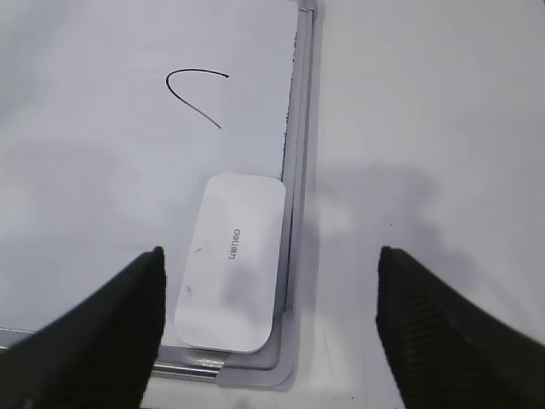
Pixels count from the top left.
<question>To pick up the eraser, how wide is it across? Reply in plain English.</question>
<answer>roughly 6.0 centimeters</answer>
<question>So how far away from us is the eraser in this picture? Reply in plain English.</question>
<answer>Depth: 27.7 centimeters.</answer>
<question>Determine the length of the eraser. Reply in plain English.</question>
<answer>13.0 centimeters end to end.</answer>
